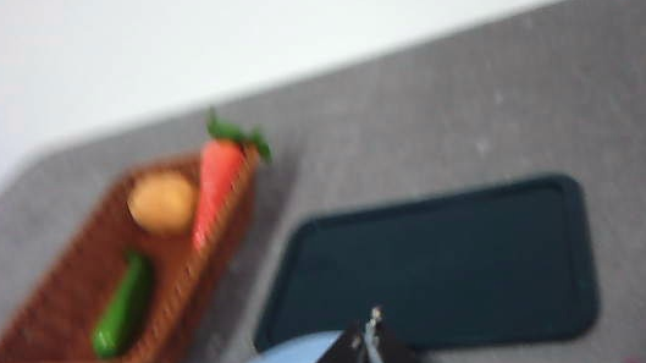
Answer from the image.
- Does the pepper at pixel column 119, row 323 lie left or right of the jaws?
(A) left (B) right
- (A)
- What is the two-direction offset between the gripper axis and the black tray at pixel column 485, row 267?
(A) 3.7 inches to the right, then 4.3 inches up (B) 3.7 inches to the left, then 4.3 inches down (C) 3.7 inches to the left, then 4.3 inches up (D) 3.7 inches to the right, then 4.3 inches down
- (D)
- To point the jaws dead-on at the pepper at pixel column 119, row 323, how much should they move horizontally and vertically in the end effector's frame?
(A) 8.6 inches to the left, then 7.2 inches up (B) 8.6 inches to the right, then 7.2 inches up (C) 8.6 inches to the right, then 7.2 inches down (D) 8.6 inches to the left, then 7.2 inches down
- (D)
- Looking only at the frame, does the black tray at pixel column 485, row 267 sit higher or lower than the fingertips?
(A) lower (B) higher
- (B)
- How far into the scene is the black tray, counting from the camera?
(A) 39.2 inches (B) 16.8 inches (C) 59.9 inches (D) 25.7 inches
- (B)
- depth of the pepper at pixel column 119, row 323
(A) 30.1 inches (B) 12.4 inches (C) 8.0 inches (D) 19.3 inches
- (D)
